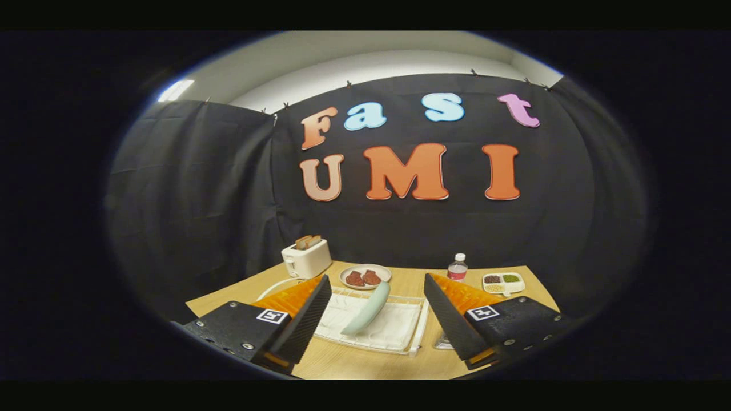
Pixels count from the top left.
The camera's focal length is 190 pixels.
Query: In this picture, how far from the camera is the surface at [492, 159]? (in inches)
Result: 23.0 in
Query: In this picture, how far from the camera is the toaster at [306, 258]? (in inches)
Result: 25.8 in
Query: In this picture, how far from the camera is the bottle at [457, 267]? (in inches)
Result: 19.4 in
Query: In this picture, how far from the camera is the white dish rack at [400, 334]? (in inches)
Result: 14.6 in
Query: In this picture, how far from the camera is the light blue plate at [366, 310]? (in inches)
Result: 12.1 in
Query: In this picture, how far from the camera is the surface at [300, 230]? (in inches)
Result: 40.0 in
